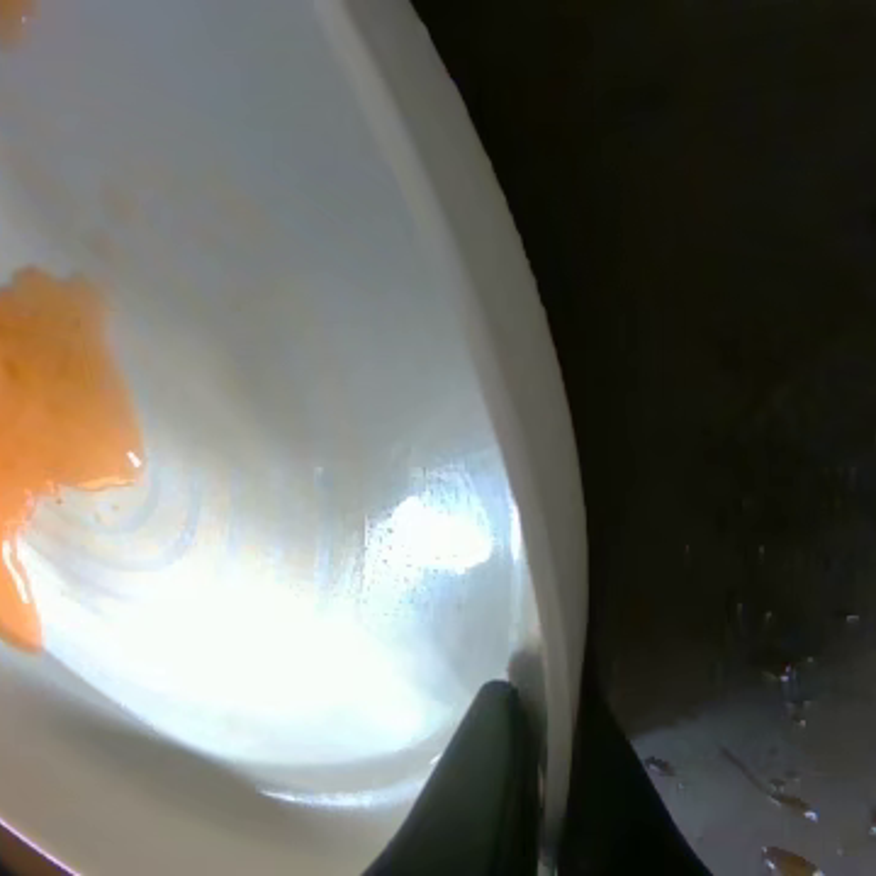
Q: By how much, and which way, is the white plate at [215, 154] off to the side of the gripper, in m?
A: 0.035 to the left
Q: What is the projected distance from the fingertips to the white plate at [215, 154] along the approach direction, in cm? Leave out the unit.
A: 1.7
